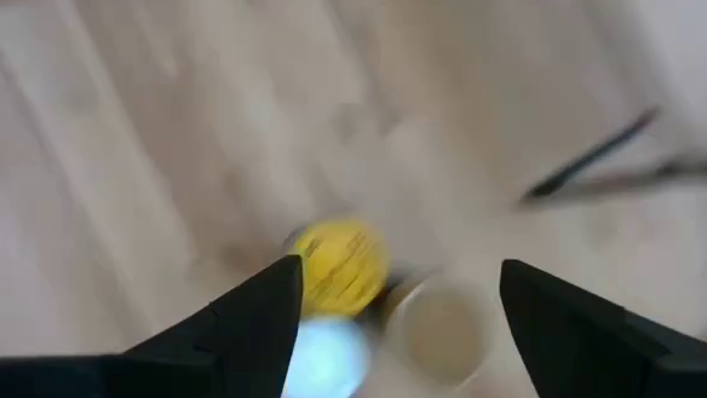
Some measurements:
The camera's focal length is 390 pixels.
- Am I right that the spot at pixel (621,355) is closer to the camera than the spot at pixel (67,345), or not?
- yep
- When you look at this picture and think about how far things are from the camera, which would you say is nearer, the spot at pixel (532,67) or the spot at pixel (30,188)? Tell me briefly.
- The spot at pixel (30,188) is the nearer one.
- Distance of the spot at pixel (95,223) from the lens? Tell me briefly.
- It's 27.3 cm away.
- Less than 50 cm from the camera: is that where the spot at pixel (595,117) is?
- yep
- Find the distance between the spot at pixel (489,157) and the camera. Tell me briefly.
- I'd estimate 33.5 cm.
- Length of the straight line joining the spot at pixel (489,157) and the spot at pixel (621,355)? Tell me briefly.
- 29.0 cm
